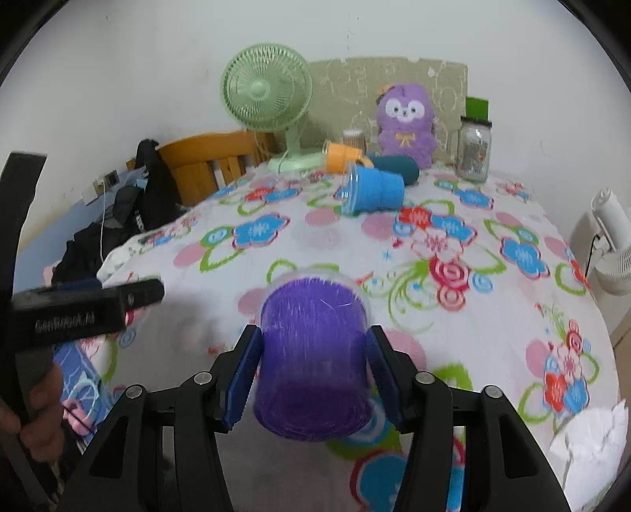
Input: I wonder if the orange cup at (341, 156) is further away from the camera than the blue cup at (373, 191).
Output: yes
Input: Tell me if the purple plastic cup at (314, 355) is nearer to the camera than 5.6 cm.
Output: no
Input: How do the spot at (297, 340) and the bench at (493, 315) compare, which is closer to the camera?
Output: the spot at (297, 340)
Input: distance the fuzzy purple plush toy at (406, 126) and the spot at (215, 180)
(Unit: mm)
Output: 740 mm
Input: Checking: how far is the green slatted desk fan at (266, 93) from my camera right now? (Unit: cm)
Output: 39.9 cm
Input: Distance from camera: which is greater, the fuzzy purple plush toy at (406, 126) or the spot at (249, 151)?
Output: the spot at (249, 151)
